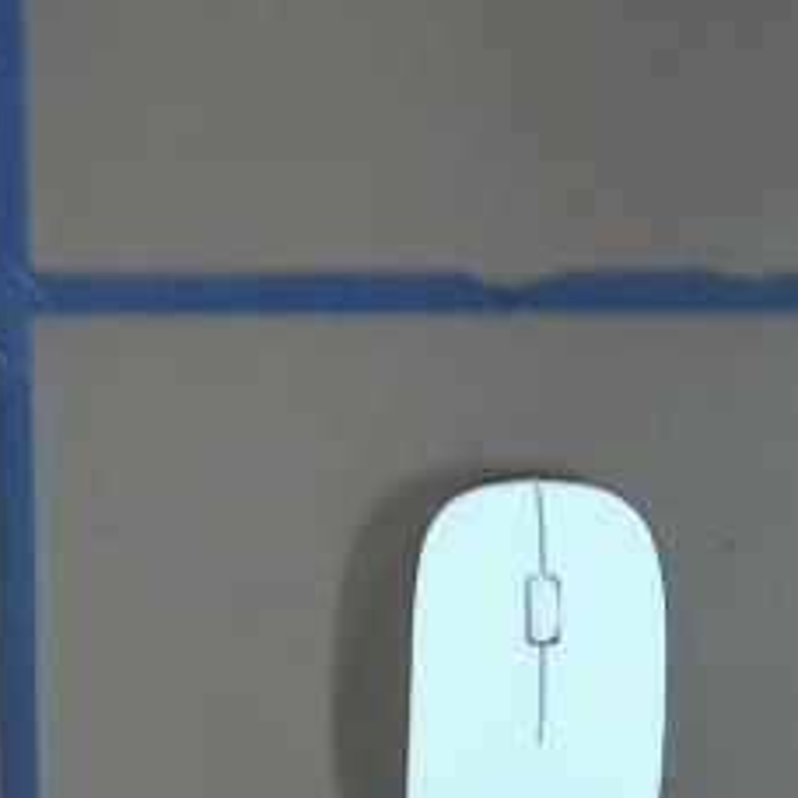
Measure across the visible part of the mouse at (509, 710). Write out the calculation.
Physical size ≈ 5.6 cm
Opposite edges: (411, 710), (663, 710)
Size in pixels = 663 − 411 = 252 px
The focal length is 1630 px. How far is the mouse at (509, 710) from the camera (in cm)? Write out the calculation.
Depth = focal length × physical size / size in pixels = 1630 × 5.6 / 252 = 36.2 cm
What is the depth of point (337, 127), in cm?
35.5
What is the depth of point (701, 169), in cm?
35.7
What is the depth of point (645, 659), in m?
0.36
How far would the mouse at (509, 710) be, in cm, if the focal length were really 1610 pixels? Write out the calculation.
Depth = focal length × physical size / size in pixels = 1610 × 5.6 / 252 = 35.8 cm
